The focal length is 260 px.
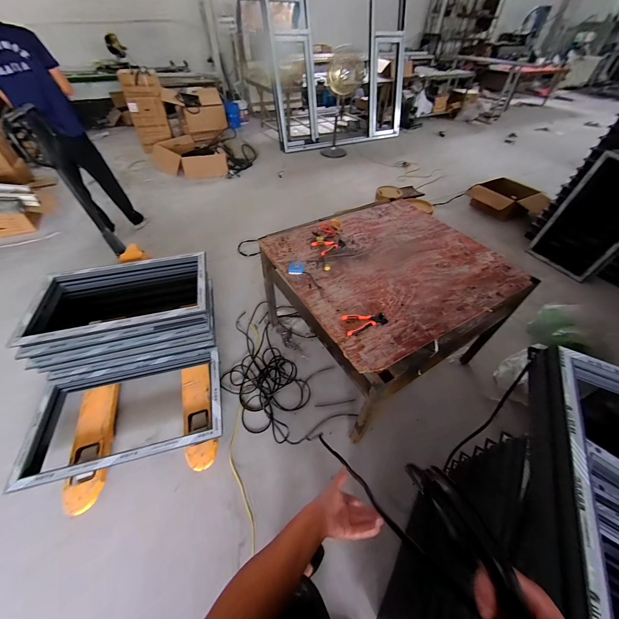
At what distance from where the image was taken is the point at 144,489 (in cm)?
128.8

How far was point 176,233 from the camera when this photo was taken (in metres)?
2.422

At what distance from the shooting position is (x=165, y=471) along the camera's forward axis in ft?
4.391

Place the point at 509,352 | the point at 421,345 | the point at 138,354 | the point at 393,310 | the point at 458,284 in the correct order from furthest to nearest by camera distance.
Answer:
the point at 509,352 → the point at 138,354 → the point at 458,284 → the point at 393,310 → the point at 421,345

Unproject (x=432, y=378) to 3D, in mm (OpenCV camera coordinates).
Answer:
(772, 433, 1655)

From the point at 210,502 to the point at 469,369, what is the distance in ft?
5.436

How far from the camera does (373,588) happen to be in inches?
41.53

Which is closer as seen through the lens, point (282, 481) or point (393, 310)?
point (393, 310)

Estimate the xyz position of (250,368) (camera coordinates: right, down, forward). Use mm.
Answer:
(-381, 381, 1708)

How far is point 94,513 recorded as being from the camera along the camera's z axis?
3.888 feet

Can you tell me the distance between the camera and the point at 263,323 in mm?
1974

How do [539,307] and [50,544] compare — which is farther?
[539,307]

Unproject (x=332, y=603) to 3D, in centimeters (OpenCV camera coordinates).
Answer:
(8.9, 113.7, 102.0)

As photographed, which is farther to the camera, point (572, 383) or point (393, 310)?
point (393, 310)

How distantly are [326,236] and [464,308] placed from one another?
0.748 m

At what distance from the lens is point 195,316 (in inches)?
57.88

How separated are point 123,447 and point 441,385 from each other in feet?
6.031

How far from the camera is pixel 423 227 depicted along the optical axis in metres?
1.524

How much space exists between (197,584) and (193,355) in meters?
1.053

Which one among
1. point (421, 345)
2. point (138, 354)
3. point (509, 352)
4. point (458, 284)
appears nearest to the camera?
point (421, 345)

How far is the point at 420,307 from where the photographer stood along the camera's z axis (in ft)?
3.575

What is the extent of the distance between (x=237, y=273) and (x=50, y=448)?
171.7 cm

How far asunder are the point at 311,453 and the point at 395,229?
1.251 metres
